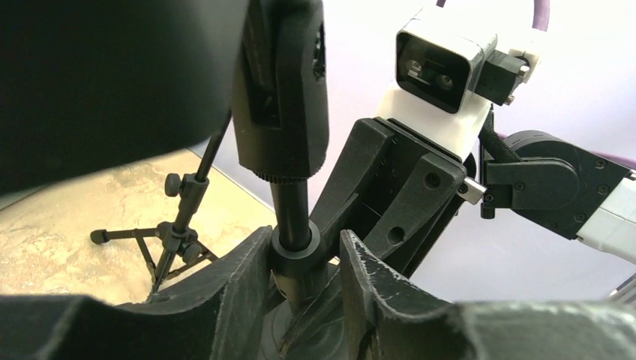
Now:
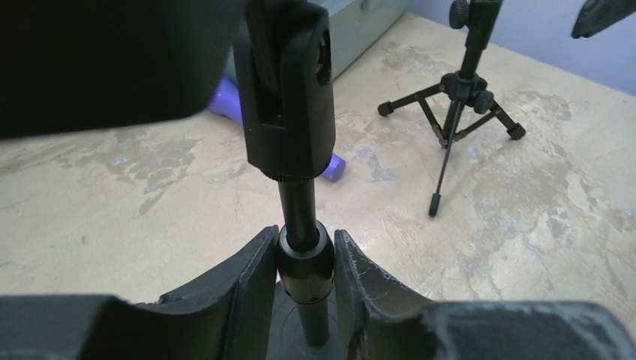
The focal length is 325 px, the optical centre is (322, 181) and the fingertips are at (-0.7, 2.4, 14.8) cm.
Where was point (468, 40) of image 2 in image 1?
[180, 205]
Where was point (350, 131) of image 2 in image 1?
[44, 262]
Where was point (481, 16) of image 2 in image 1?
[190, 191]
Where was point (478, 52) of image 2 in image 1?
[188, 215]
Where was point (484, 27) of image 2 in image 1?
[193, 199]
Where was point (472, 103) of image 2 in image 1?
[182, 253]
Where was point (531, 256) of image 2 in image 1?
out of view
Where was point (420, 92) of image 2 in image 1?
[138, 230]
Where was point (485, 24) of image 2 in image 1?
[194, 198]
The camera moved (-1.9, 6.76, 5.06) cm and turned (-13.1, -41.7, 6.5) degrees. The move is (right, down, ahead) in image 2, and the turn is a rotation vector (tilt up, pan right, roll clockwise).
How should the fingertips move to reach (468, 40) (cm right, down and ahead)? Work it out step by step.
In image 1: (180, 205)
Lens distortion: small
Without the rotation = (180, 205) rotated by (13.1, 41.7, -6.5) degrees = (428, 129)
Disparity in y = 129 − 40 = 89 px
Pixels from centre = 129 − 181 = -52 px
Depth = (focal length × move down − pixels from centre × move ahead) / disparity = (325 × 6.76 − (-52) × 5.06) / 89 = (2197 − (-263.12)) / 89 = 2460.12 / 89 = 27.6 cm
Right of the camera ≈ 12.6 cm
Down from the camera ≈ -12.1 cm
From the fingertips = (right, down, depth) − fingertips = (12.6, -12.1, 27.6) − (-0.7, 2.4, 14.8) = (13.3, -14.5, 12.8) cm
Between the fingers? no
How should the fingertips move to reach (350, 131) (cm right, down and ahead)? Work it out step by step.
In image 1: (44, 262)
Lens distortion: small
Without the rotation = (44, 262) rotated by (13.1, 41.7, -6.5) degrees = (336, 185)
Disparity in y = 185 − 131 = 54 px
Pixels from centre = 185 − 181 = 4 px
Depth = (focal length × move down − pixels from centre × move ahead) / disparity = (325 × 6.76 − 4 × 5.06) / 54 = (2197 − 20.24) / 54 = 2176.76 / 54 = 40.3 cm
Right of the camera = (x − centre x) × depth / focal length = (350 − 322) × 40.3 / 325 = 3.5 cm
Down from the camera = (y − centre y) × depth / focal length = (131 − 181) × 40.3 / 325 = -6.2 cm
From the fingertips = (right, down, depth) − fingertips = (3.5, -6.2, 40.3) − (-0.7, 2.4, 14.8) = (4.2, -8.6, 25.5) cm
Between the fingers? no
